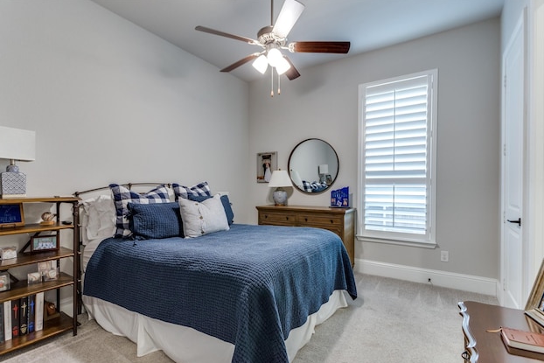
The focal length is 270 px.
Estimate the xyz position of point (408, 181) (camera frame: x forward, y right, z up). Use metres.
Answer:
(3.33, 1.69, 0.00)

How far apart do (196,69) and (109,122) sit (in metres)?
1.49

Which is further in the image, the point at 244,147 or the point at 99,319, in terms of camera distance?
the point at 244,147

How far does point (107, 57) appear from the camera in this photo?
276 cm

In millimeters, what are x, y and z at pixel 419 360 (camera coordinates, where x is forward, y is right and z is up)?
(1802, 990, -1206)

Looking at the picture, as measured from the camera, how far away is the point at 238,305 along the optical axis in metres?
1.40

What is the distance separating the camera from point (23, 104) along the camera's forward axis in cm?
219

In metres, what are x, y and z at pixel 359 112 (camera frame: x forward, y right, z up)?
(3.68, 1.19, 0.94)

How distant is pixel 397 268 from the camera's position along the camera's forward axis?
3423 millimetres

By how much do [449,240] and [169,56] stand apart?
4041 millimetres

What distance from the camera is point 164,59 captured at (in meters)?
3.32

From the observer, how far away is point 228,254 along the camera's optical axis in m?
1.75

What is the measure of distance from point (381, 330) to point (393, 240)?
4.90 ft

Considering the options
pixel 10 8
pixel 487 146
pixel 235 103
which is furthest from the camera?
pixel 235 103

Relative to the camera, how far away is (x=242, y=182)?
4.62m

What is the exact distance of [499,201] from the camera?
283cm

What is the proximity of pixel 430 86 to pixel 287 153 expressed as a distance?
82.7 inches

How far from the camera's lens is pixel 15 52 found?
216 cm

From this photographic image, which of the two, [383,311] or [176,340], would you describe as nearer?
[176,340]

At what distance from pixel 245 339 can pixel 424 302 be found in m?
2.24

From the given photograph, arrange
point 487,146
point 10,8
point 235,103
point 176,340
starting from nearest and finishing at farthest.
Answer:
point 176,340 → point 10,8 → point 487,146 → point 235,103

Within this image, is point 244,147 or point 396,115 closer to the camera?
point 396,115

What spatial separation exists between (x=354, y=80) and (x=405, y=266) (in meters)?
2.55
